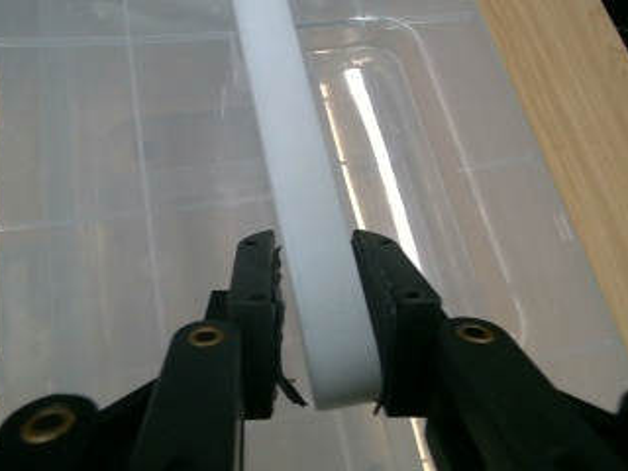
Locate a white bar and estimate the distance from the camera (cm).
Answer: x=295, y=167, 10.3 cm
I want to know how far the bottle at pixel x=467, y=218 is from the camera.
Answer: bottle not found
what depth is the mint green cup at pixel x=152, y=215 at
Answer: not in frame
